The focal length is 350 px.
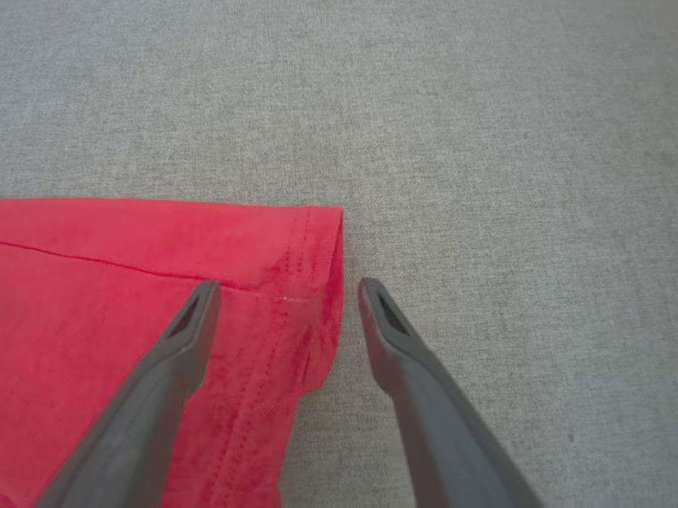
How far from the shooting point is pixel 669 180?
17.6cm

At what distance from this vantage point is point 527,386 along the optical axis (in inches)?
5.41

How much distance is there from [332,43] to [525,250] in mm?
140

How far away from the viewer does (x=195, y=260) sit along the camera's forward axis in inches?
5.17

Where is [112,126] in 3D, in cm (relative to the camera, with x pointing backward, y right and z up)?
(-16.0, -11.0, 6.2)

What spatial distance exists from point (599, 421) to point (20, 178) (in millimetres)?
270

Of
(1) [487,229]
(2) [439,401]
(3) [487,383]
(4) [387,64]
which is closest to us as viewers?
(2) [439,401]

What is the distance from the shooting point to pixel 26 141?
0.155 meters

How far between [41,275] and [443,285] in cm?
16.2

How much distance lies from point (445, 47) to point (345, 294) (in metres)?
0.143

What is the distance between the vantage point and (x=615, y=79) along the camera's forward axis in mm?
196

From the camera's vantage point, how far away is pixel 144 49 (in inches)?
7.12

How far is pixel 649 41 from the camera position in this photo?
213 millimetres

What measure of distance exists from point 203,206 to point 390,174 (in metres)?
0.084

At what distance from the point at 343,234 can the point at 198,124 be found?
8.9cm

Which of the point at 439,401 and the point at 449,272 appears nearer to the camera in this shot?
the point at 439,401

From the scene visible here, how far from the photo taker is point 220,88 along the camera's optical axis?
172mm

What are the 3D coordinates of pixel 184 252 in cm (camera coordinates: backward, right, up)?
(-13.3, -6.2, 0.1)

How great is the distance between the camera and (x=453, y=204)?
159 millimetres

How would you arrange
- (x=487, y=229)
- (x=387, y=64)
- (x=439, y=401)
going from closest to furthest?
(x=439, y=401)
(x=487, y=229)
(x=387, y=64)

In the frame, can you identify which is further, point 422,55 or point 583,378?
point 422,55

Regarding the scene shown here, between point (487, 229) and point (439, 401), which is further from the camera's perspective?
point (487, 229)

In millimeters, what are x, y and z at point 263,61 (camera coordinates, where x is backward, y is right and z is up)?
(-180, -39, 98)
